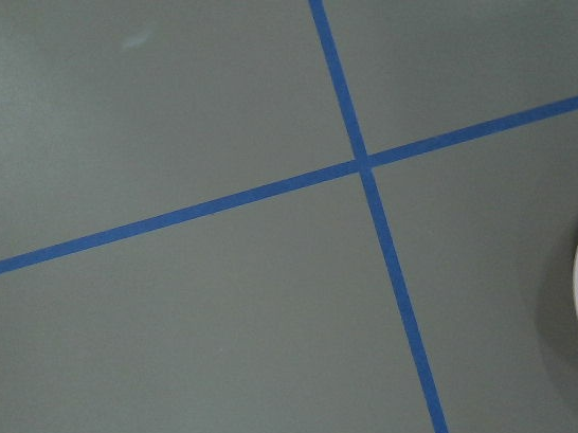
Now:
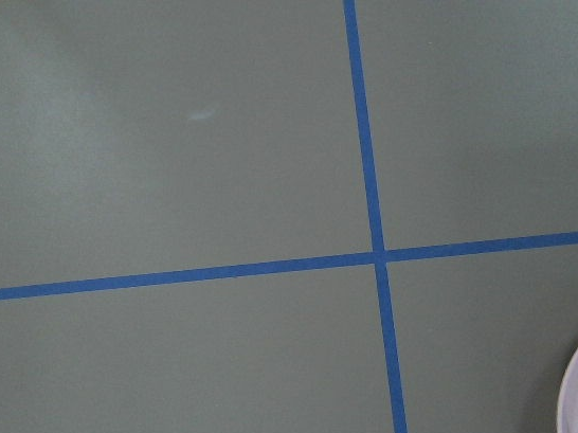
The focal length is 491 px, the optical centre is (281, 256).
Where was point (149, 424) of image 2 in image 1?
[153, 383]
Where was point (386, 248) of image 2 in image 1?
[369, 152]
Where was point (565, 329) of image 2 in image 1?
[570, 205]
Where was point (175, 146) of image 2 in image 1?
[116, 81]
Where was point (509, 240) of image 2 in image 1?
[499, 120]
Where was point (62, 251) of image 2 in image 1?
[18, 221]
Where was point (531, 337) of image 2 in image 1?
[536, 219]
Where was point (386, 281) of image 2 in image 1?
[375, 188]
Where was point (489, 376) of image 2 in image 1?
[498, 268]
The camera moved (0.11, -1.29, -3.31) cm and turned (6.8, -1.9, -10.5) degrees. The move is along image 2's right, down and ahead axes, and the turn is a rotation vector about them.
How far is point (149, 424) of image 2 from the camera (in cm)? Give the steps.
In image 1: (153, 383)
Lens distortion: small
Without the rotation = (153, 383) rotated by (-6.8, 1.9, 10.5) degrees = (139, 421)
Shift in x = 139 − 149 = -10 px
Pixels from centre = 139 − 281 = -142 px
Depth = (focal length × move right − pixels from centre × move ahead) / shift = (491 × 0.11 − (-142) × (-3.31)) / (-10) = (54.01 − 470.02) / (-10) = -416.01 / (-10) = 41.6 cm
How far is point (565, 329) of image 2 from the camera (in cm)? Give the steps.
In image 1: (570, 205)
Lens distortion: small
Without the rotation = (570, 205) rotated by (-6.8, 1.9, 10.5) degrees = (592, 319)
Shift in x = 592 − 565 = 27 px
Pixels from centre = 592 − 281 = 311 px
Depth = (focal length × move right − pixels from centre × move ahead) / shift = (491 × 0.11 − 311 × (-3.31)) / 27 = (54.01 − (-1029.41)) / 27 = 1083.42 / 27 = 40.1 cm
